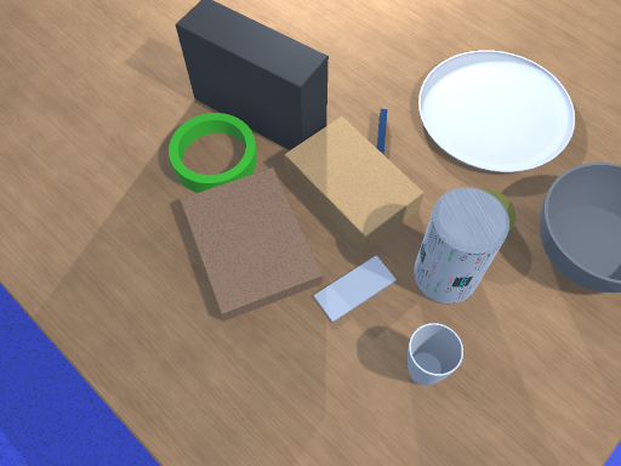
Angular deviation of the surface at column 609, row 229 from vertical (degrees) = 90 deg
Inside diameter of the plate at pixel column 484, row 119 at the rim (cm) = 18 cm
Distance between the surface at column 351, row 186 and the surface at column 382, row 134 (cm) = 10 cm
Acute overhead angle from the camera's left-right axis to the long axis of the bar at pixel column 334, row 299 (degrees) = 34 deg
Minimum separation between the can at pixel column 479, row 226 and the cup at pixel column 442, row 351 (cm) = 5 cm
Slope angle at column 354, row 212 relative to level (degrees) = 1 deg
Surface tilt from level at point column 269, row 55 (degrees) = 0 deg
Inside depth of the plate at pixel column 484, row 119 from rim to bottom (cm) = 1 cm
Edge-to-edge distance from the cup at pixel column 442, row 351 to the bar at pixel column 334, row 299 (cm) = 7 cm
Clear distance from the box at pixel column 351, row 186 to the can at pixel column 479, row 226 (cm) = 4 cm
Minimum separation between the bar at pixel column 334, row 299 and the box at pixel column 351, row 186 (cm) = 1 cm
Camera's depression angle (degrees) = 62 deg
